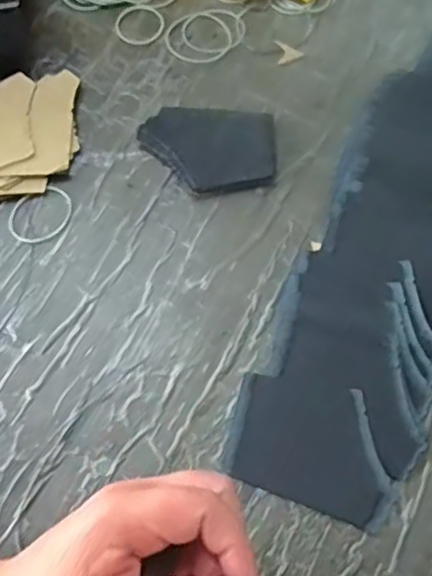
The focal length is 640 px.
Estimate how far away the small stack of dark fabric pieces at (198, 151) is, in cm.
48.9
